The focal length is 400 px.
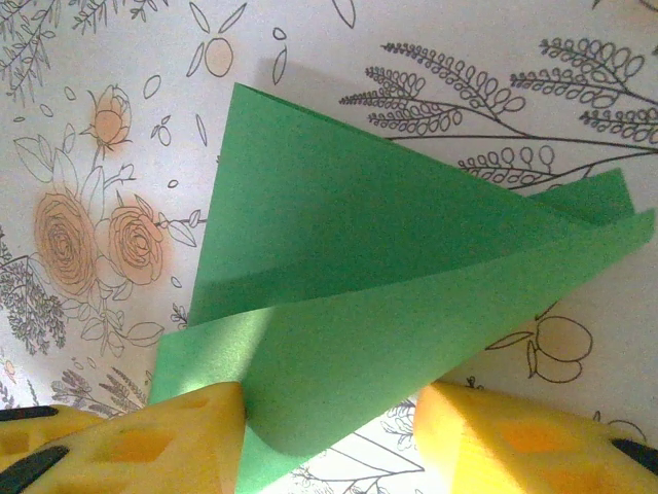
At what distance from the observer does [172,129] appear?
0.11 meters

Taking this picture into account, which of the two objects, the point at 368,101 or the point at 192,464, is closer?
the point at 192,464

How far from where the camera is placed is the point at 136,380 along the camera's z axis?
0.469 feet

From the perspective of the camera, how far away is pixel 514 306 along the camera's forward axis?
71 millimetres

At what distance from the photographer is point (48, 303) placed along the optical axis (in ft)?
0.53

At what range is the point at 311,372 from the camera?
8.7 centimetres

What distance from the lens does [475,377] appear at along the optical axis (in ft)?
0.28

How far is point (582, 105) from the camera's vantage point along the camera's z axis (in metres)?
0.07

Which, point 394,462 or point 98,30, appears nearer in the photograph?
point 394,462

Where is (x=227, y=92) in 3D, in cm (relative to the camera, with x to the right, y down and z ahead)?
(-2.6, -3.9, 10.0)

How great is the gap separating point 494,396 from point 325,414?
0.04 m

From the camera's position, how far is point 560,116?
68mm

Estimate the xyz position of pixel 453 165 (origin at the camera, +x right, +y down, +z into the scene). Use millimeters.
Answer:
(24, -16, 78)

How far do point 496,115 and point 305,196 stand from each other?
4.1 cm

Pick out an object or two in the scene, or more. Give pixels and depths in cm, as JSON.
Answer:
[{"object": "paper", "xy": [391, 268], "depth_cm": 8.1}]

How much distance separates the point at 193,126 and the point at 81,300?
0.09 m

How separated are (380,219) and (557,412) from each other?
4.8cm

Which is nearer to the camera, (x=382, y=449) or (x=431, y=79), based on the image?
(x=431, y=79)
